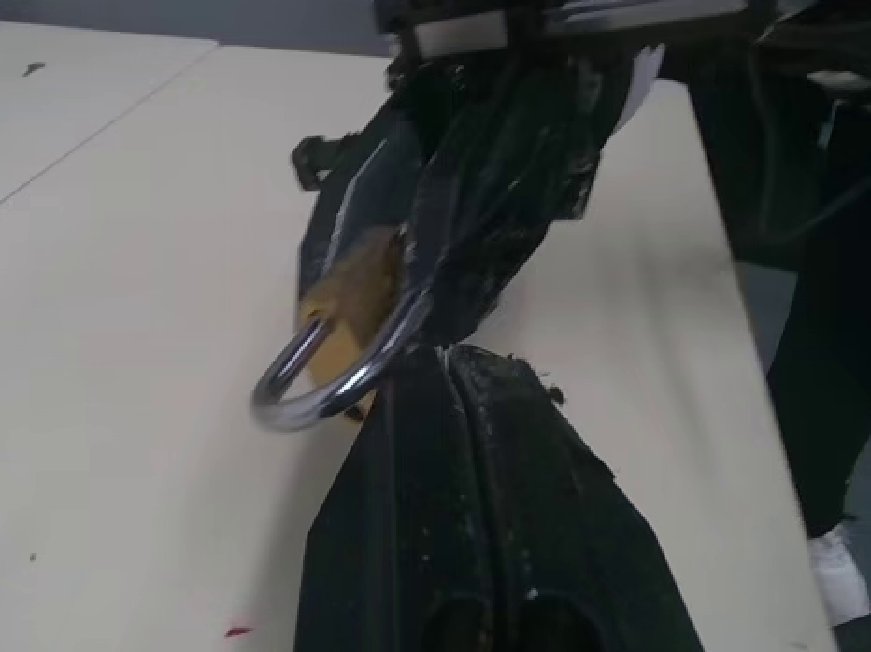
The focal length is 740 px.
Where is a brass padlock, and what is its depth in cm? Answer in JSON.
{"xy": [354, 296], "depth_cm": 10.3}
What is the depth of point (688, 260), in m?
0.346
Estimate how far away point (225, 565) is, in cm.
21.7
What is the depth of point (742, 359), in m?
0.293
